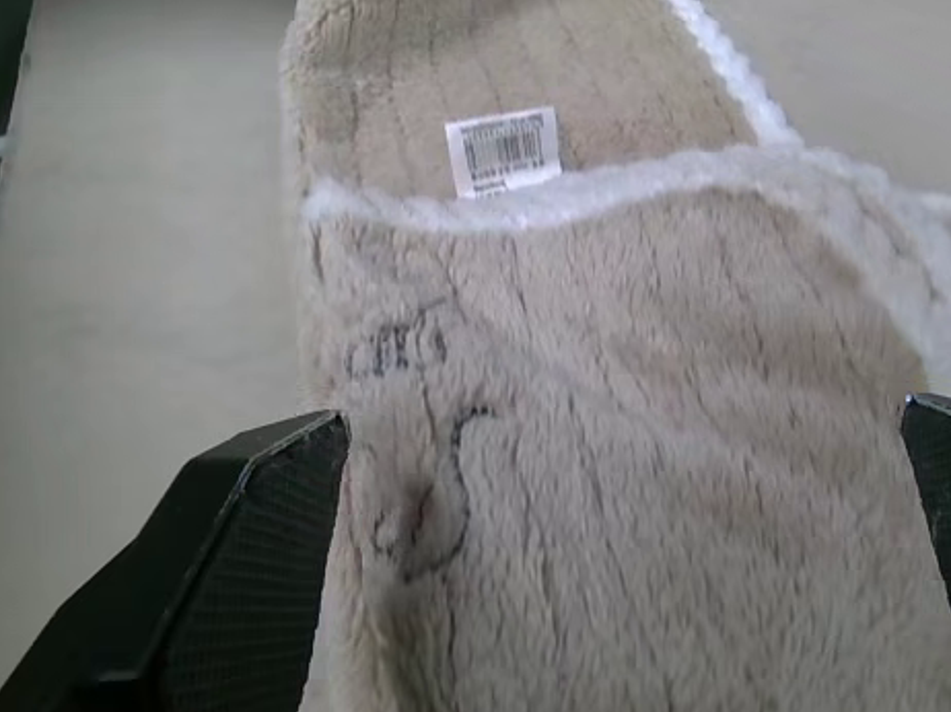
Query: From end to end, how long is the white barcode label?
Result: 2.2cm
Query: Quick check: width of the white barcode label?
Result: 1.5cm
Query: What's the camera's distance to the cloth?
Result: 10.3cm
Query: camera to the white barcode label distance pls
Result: 16.2cm
